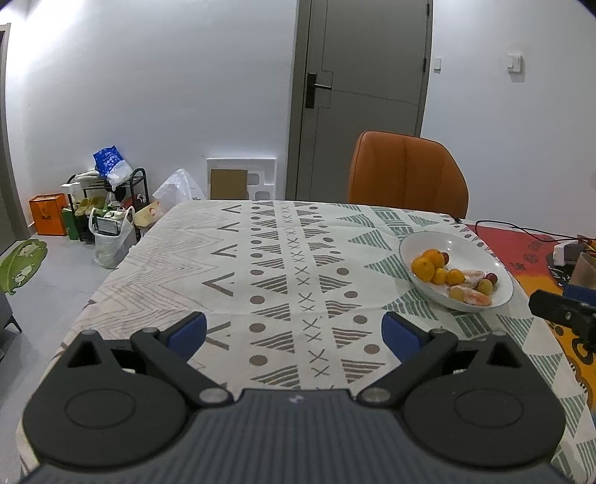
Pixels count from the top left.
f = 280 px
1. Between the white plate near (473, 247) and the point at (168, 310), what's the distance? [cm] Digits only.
51.7
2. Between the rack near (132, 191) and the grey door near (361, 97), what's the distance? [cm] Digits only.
161.5
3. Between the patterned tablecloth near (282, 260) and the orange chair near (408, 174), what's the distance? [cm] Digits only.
68.5
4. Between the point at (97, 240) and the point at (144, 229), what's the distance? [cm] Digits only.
35.7
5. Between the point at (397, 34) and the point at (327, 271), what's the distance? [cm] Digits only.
182.4
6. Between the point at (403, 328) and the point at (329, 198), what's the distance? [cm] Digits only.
183.9
